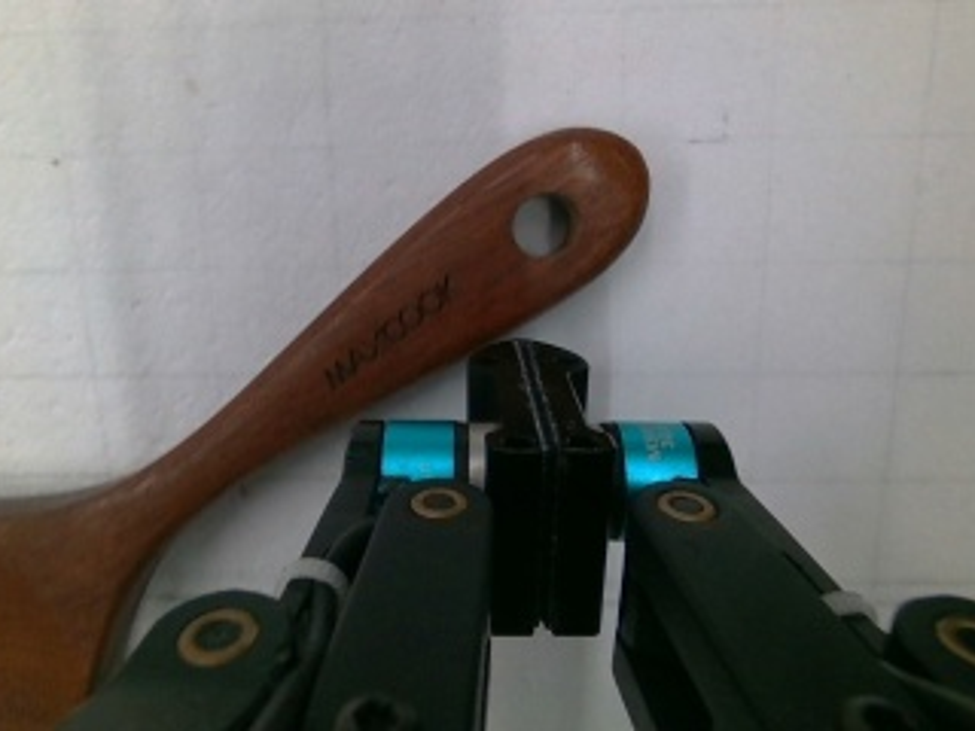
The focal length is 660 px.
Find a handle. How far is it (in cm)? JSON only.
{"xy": [455, 284], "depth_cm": 10.2}
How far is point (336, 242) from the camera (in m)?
0.11
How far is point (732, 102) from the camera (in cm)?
10.5
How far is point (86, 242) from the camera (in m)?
0.12
